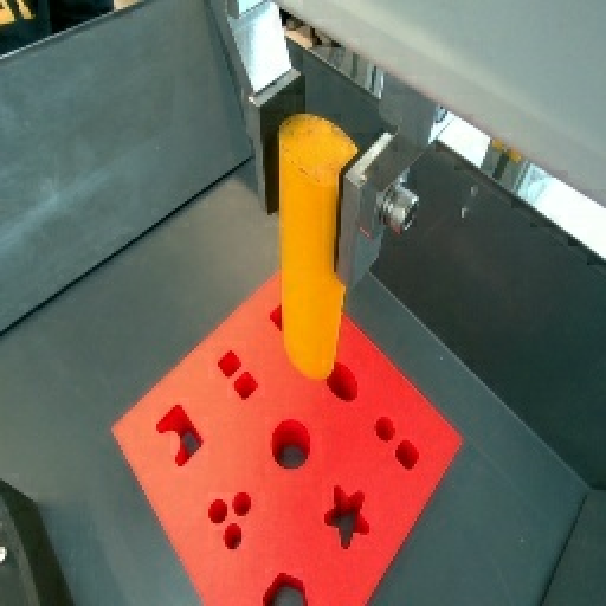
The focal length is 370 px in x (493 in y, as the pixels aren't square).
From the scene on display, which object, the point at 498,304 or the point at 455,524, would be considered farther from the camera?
the point at 498,304

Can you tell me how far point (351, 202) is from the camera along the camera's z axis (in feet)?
0.38

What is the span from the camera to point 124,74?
0.49 meters

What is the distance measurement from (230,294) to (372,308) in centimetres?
18.0

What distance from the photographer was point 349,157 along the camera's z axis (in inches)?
5.08

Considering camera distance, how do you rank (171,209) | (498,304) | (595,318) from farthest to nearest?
(171,209) > (498,304) > (595,318)

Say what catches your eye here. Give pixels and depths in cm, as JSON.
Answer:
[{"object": "peg", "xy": [313, 237], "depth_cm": 13.8}]

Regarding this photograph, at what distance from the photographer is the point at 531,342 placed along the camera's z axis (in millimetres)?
367

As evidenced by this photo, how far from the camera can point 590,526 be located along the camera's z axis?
328 mm

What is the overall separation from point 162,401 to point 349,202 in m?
0.29

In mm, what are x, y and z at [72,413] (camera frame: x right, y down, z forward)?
(-241, 89, 394)

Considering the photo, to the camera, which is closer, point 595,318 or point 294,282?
point 294,282

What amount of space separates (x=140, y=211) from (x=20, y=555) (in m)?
0.33

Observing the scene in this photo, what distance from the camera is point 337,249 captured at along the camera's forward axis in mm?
141

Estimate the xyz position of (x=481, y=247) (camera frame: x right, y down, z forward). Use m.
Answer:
(0.190, -0.043, 0.375)

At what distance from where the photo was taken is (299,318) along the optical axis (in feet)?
0.56

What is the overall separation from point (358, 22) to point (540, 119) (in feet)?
0.12

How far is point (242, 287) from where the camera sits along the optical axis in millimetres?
475
